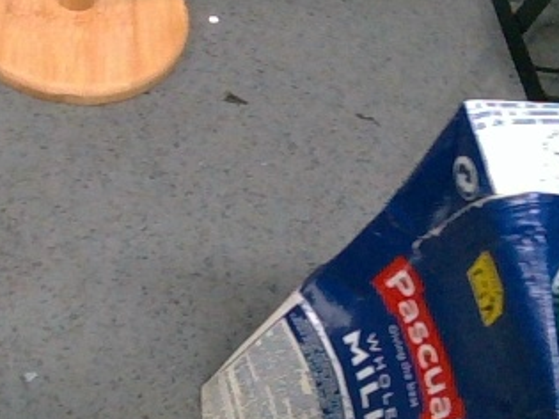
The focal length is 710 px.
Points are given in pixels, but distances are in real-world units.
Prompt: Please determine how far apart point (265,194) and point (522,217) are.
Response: Roughly 0.245 m

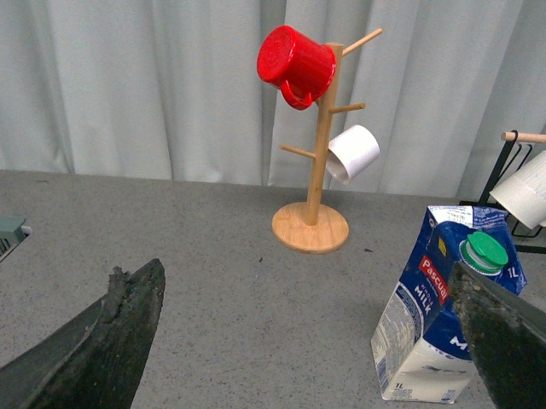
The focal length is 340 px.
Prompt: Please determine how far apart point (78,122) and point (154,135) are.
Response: Roughly 0.144 m

